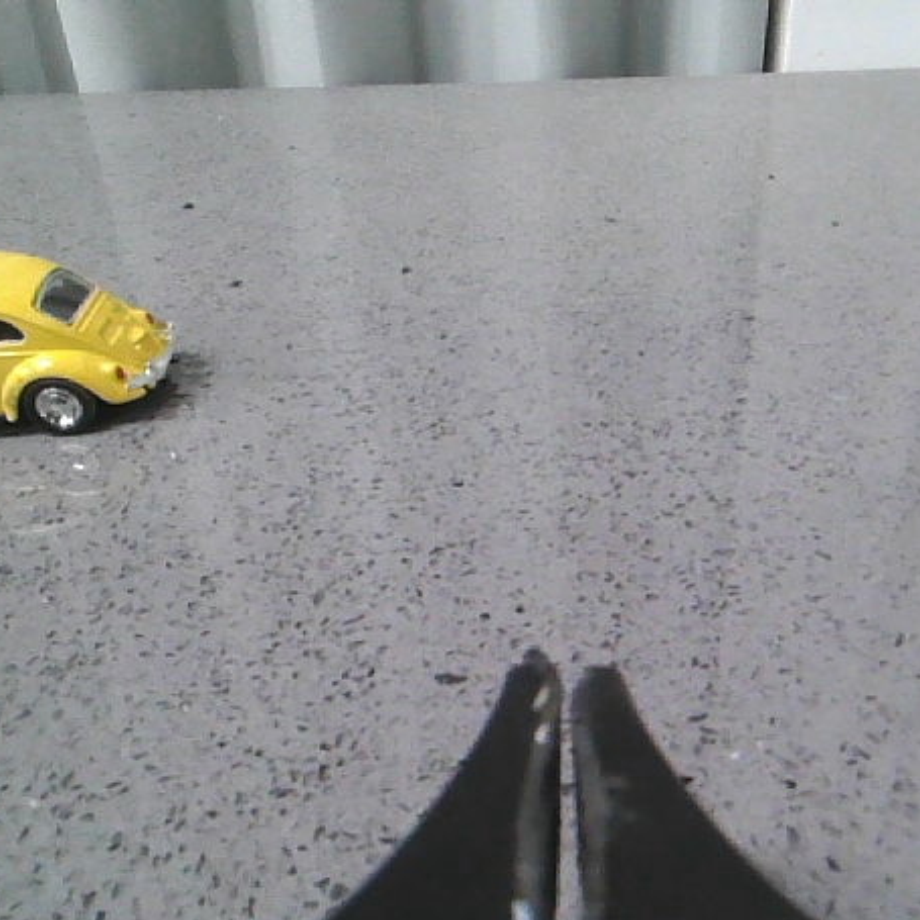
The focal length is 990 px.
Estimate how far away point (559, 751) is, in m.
0.09
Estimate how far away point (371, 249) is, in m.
0.38
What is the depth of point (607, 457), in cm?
25.8
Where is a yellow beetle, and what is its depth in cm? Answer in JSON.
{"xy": [15, 338], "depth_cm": 26.0}
